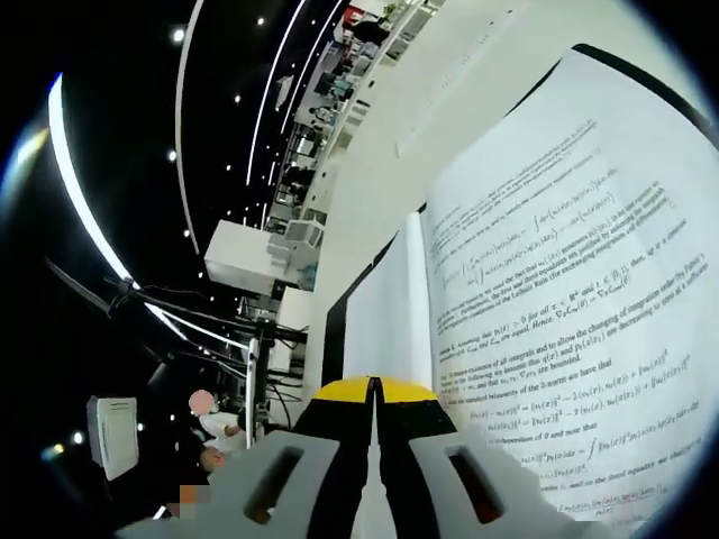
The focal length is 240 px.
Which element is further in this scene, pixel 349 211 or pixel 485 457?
pixel 349 211

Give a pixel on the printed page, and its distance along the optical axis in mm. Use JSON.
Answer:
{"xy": [539, 304], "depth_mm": 74}

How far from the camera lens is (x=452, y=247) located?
13.2 centimetres

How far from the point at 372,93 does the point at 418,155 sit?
2013mm

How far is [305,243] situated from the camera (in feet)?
10.660

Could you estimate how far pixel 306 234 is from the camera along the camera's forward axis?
10.192 ft

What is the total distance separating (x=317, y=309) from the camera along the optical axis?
1.748 ft

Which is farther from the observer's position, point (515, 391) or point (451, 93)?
point (451, 93)

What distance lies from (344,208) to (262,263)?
3877 millimetres

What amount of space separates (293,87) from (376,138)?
245.83 inches

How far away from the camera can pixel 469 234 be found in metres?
0.121

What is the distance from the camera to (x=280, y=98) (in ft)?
14.484

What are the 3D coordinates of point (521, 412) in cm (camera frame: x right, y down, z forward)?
(5.8, 5.2, 6.4)

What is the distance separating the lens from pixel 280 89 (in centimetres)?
427.2

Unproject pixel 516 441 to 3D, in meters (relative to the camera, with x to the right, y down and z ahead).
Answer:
(0.056, 0.064, 0.060)

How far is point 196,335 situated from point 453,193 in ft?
1.974

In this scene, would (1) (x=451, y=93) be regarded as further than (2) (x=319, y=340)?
No

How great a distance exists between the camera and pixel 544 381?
6.1 centimetres
